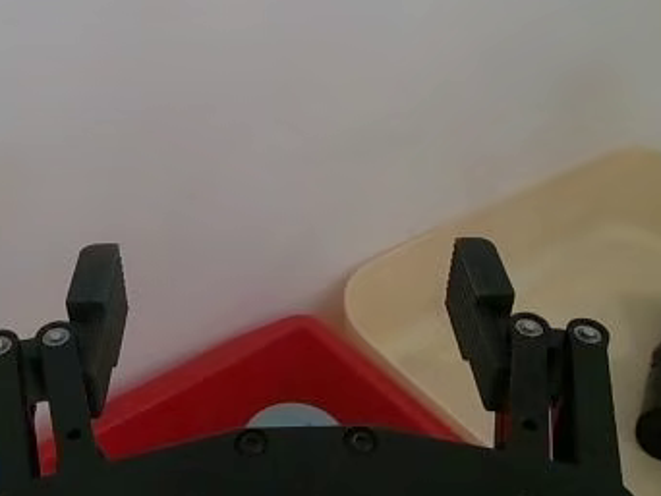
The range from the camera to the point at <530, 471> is 12.1 centimeters.
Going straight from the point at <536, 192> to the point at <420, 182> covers 15.4 centimeters.
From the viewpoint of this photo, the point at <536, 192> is 60.3 centimeters away.
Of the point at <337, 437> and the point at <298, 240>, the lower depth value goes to the point at <337, 437>.
